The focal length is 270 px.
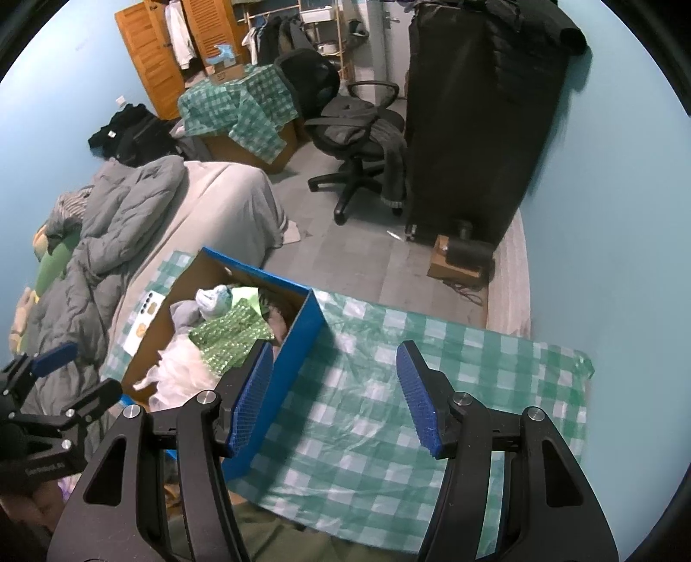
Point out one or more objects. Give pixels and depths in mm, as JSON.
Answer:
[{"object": "box", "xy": [298, 346], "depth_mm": 359}]

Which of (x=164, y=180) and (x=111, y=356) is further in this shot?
(x=164, y=180)

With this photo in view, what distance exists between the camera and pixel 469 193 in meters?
0.92

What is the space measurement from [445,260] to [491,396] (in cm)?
88.5

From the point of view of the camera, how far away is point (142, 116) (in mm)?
1305

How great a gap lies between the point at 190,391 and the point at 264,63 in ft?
6.98

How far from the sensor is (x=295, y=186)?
166.7 cm

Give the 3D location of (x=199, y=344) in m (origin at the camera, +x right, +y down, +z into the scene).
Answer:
(-0.185, 0.088, 0.328)

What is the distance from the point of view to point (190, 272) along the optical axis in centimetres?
40.7

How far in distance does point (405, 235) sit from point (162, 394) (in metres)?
1.29

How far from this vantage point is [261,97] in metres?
1.33

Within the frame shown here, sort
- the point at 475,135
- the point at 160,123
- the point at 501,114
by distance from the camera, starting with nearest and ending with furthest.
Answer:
the point at 501,114, the point at 475,135, the point at 160,123

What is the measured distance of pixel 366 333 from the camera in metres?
0.42

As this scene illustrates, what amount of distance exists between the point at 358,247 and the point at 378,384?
1035mm

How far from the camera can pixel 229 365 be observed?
1.035 feet

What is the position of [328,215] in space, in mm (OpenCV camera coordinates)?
(-32, -366, 1497)

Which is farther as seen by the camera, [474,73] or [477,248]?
[477,248]

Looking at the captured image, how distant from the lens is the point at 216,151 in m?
1.67
